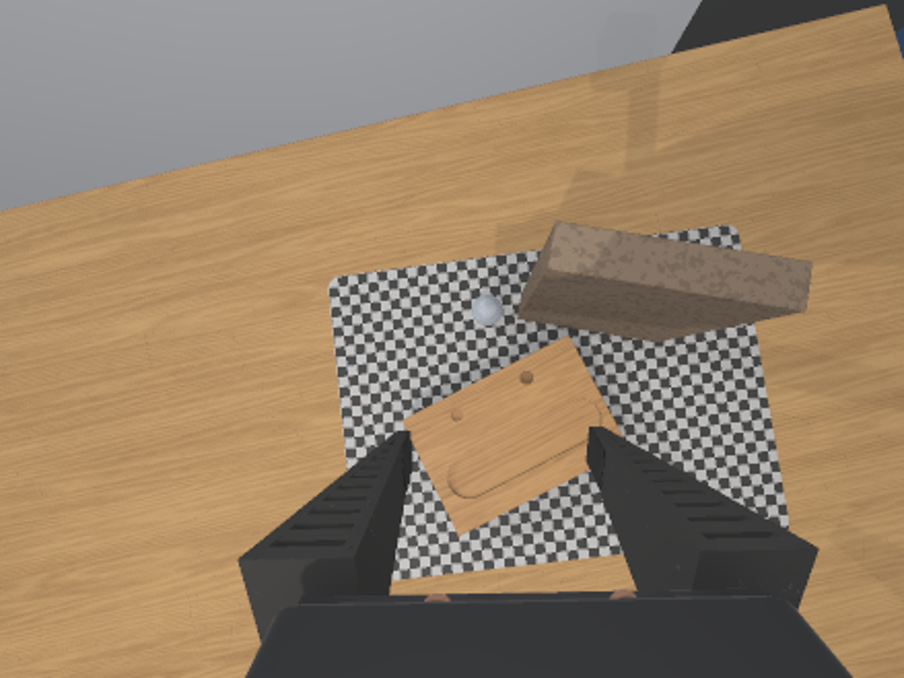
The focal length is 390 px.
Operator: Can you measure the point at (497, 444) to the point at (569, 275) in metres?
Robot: roughly 0.156m
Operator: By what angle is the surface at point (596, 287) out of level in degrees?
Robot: roughly 90 deg
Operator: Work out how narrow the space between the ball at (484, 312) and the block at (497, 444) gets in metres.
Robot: roughly 0.036m
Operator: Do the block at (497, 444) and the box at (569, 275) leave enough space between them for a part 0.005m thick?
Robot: yes
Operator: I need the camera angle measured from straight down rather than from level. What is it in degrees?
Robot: roughly 7 deg
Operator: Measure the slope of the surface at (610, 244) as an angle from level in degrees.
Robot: roughly 0 deg
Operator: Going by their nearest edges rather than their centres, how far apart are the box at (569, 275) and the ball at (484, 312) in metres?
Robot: roughly 0.014m
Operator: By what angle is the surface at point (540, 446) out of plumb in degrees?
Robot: roughly 90 deg
